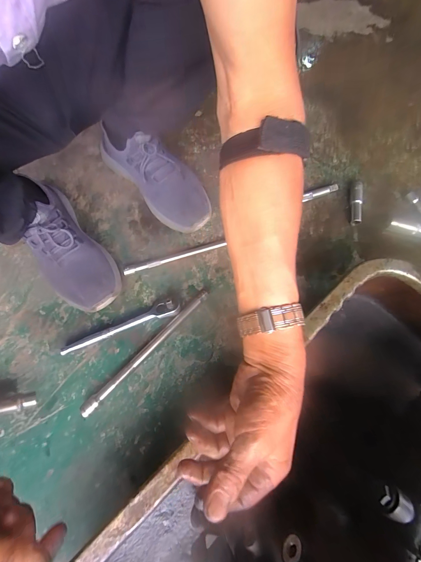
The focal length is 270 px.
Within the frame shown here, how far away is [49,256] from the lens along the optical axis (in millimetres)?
410

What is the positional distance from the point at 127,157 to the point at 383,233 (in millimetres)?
461

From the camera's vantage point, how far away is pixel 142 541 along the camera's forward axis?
0.343 metres

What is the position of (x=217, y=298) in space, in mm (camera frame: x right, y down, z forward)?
(12, 28, 448)

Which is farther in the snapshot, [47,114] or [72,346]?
[72,346]

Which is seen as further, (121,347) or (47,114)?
(121,347)

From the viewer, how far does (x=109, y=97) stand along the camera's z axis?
358 millimetres

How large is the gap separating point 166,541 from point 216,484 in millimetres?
252

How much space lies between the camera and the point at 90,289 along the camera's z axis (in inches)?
16.11

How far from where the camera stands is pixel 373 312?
0.427 m

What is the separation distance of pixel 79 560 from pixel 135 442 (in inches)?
5.11

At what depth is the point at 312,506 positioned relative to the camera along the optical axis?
24.4 cm

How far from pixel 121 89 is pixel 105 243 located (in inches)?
9.45

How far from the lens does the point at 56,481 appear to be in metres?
0.370

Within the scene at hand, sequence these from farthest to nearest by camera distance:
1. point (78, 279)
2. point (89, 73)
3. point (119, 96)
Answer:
point (78, 279) > point (119, 96) > point (89, 73)

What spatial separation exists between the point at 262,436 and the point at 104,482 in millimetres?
305

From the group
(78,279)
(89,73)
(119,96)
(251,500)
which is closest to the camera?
(251,500)

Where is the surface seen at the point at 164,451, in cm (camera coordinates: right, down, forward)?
(-6.4, 23.7, 37.4)

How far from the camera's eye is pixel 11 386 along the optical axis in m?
0.399

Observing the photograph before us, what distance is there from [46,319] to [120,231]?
193mm

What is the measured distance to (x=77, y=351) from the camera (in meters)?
0.425

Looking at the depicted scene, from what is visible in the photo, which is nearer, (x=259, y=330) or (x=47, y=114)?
(x=259, y=330)

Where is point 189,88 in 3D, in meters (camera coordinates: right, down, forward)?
(-0.025, -0.236, 0.329)
